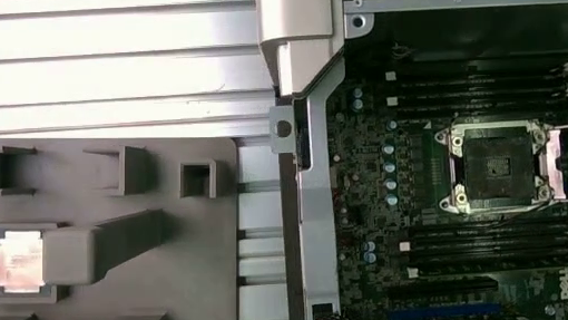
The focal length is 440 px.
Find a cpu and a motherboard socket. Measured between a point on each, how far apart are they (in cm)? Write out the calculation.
Cpu: at (20, 259), depth ≈ 35.4 cm
Motherboard socket: at (498, 167), depth ≈ 36.3 cm
Gap across the image ≈ 39.6 cm
Depth gap = 36.3 - 35.4 = 0.9 cm
Total distance = √(gap across the image² + depth gap²) = √(39.6² + 0.9²) = 39.6 cm
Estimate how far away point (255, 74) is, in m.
0.384
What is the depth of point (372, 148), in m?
0.364
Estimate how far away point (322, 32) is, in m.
0.213
